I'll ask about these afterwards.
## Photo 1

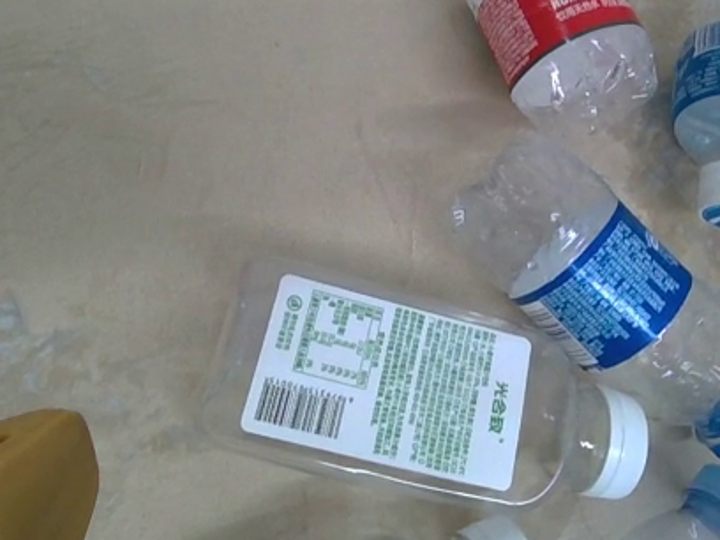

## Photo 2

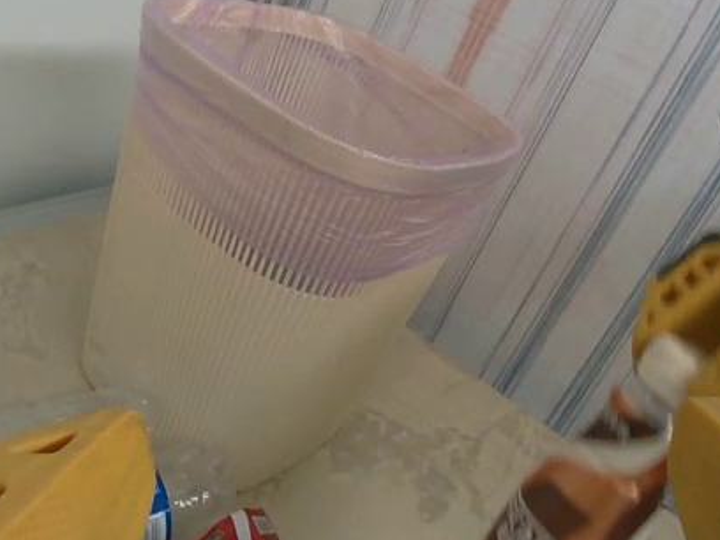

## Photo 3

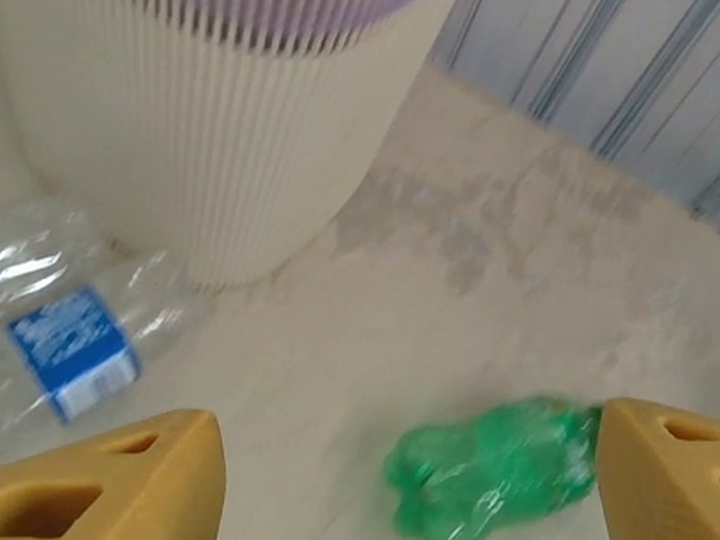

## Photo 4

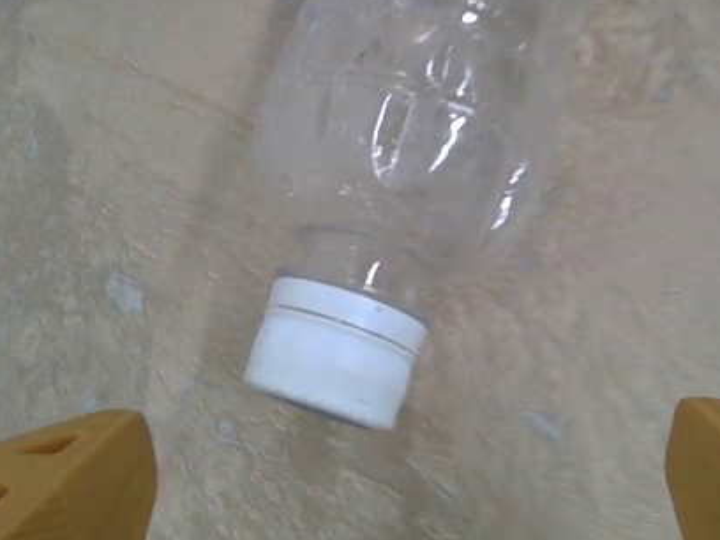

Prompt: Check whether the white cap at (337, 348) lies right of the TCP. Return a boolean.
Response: False

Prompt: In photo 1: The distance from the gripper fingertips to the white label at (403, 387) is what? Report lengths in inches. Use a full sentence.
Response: From the end effector fingertips to the white label at (403, 387) it is 5.6 in.

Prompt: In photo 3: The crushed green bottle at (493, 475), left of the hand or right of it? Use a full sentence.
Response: For alignment with the crushed green bottle at (493, 475), the direction of travel is right.

